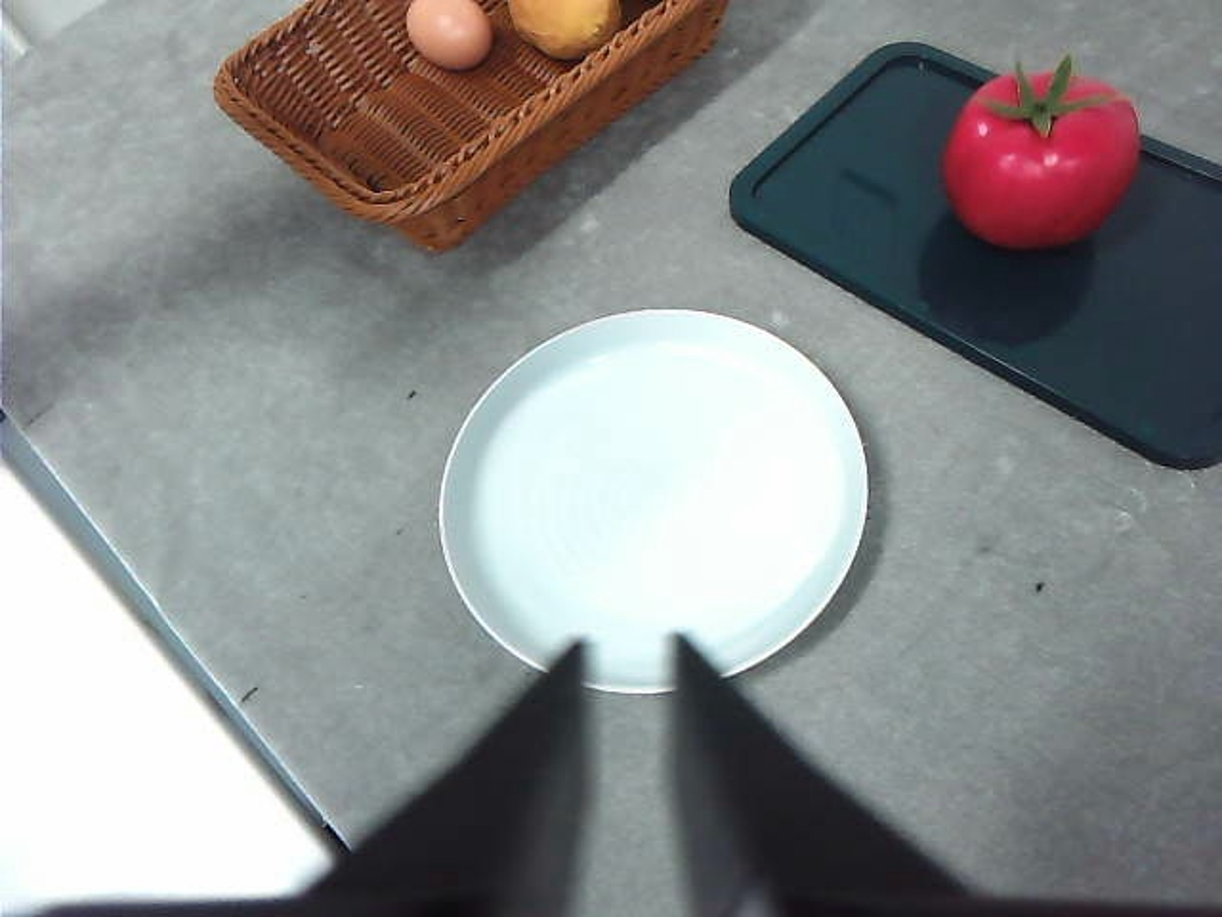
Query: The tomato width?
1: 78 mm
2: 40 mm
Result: 1: 78 mm
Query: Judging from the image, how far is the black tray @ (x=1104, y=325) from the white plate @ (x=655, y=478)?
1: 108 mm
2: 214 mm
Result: 2: 214 mm
